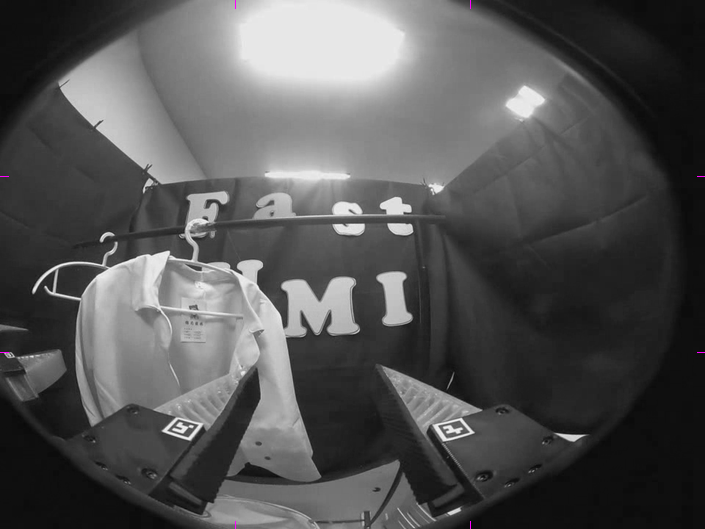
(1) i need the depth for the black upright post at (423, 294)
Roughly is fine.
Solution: Roughly 1.12 m.
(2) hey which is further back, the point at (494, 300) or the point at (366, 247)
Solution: The point at (366, 247) is farther.
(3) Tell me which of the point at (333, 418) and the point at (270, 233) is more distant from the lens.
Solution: The point at (270, 233) sits farther back.
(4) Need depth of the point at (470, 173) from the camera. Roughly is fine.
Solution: It's 0.95 m away.
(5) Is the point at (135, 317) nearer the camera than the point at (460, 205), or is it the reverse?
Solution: The point at (135, 317) is in front.
